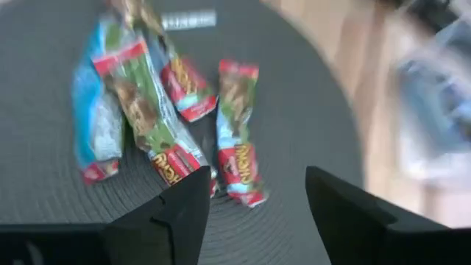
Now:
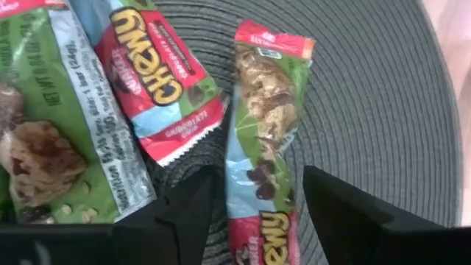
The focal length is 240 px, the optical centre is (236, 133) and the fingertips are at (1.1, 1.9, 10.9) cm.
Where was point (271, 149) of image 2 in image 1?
[238, 115]
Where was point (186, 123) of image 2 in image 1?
[200, 105]
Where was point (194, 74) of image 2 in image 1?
[202, 85]
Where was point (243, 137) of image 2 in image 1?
[224, 110]
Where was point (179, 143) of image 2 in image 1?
[197, 114]
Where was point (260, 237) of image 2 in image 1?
[235, 156]
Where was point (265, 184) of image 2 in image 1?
[235, 131]
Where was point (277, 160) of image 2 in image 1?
[241, 121]
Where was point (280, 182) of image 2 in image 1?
[243, 130]
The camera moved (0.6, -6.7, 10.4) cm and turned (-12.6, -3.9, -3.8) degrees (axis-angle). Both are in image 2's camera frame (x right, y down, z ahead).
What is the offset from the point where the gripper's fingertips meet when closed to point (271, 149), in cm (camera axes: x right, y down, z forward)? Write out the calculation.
Same point in image 1: (238, 115)
Lens distortion: small
With the camera's turn undone = (238, 115) rotated by (12.6, 3.9, 3.8) degrees = (258, 61)
Parallax in y = 61 - 149 = -88 px
Pixels from centre = 61 - 133 = -72 px
Depth = (focal length × move down - pixels from centre × move ahead) / parallax = (240 × (-6.7) - (-72) × 10.4) / (-88) = (-1608 - (-748.8)) / (-88) = -859.2 / (-88) = 9.8 cm
Right of the camera = (x - centre x) × depth / focal length = (271 - 236) × 9.8 / 240 = 1.4 cm
Down from the camera = (y - centre y) × depth / focal length = (149 - 133) × 9.8 / 240 = 0.7 cm
From the fingertips = (right, down, depth) - fingertips = (1.4, 0.7, 9.8) - (1.1, 1.9, 10.9) = (0.3, -1.2, -1.1) cm
Between the fingers? maybe
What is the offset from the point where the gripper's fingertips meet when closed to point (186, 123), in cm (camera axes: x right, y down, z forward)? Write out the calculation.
Same point in image 1: (200, 105)
Lens distortion: small
With the camera's turn undone = (200, 105) rotated by (12.6, 3.9, 3.8) degrees = (219, 48)
Parallax in y = 48 - 123 = -75 px
Pixels from centre = 48 - 133 = -85 px
Depth = (focal length × move down - pixels from centre × move ahead) / parallax = (240 × (-6.7) - (-85) × 10.4) / (-75) = (-1608 - (-884)) / (-75) = -724 / (-75) = 9.7 cm
Right of the camera = (x - centre x) × depth / focal length = (186 - 236) × 9.7 / 240 = -2.0 cm
Down from the camera = (y - centre y) × depth / focal length = (123 - 133) × 9.7 / 240 = -0.4 cm
From the fingertips = (right, down, depth) - fingertips = (-2.0, -0.4, 9.7) - (1.1, 1.9, 10.9) = (-3.1, -2.3, -1.2) cm
Between the fingers? no
